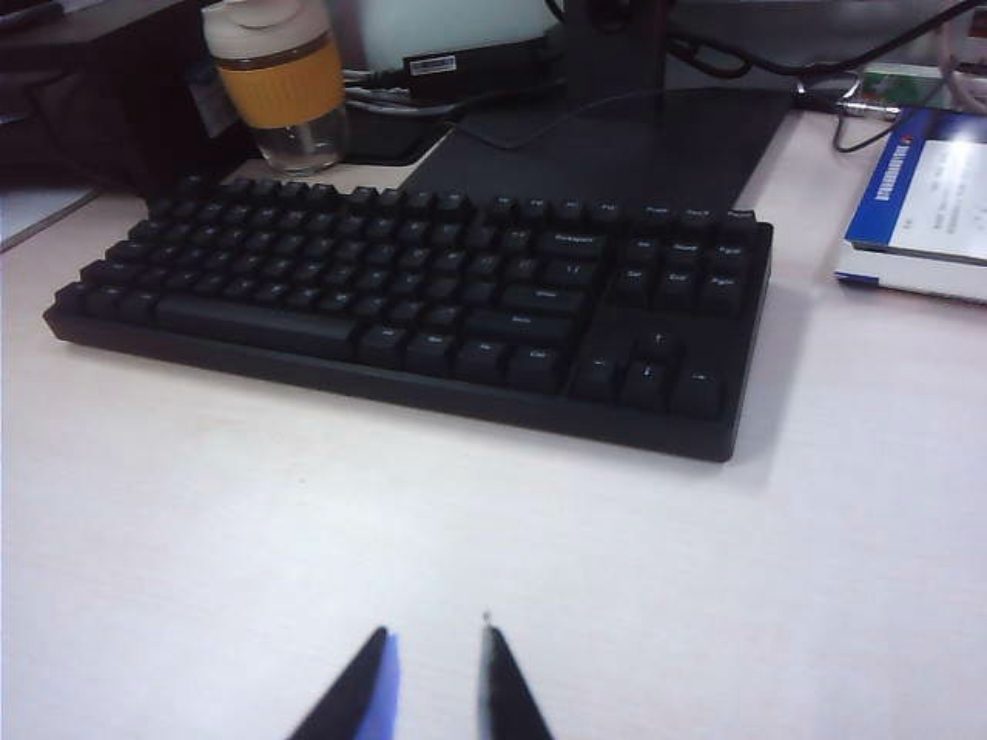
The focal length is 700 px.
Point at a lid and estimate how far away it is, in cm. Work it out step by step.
Position in the image: (244, 30)
Edges: (204, 29), (327, 29)
Span in the image = 327 − 204 = 123 px
Actual span ≈ 8.5 cm
Depth = focal length × actual span / span in the image = 700 × 8.5 / 123 = 48.4 cm
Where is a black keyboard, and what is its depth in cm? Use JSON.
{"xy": [583, 319], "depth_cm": 30.6}
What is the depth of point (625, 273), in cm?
31.8
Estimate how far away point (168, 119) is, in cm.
51.7
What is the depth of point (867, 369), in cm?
30.5
